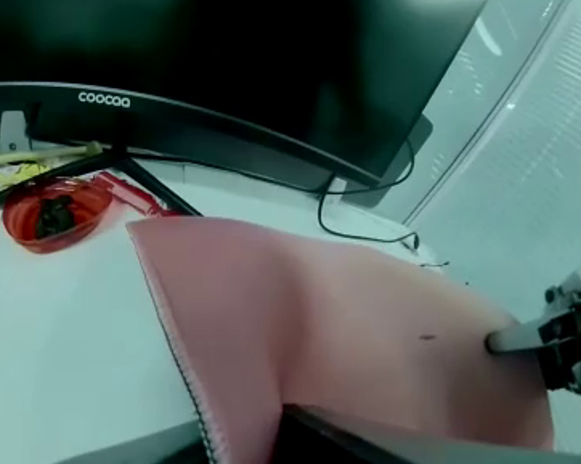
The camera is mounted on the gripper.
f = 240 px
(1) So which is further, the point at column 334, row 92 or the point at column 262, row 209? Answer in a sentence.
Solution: The point at column 262, row 209 is further away.
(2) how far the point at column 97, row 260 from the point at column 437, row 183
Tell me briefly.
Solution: Approximately 81.1 cm.
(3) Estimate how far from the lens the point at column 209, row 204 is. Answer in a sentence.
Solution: That's 31.9 cm.
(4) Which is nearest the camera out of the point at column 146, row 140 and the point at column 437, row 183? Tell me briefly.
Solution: Should be the point at column 146, row 140.
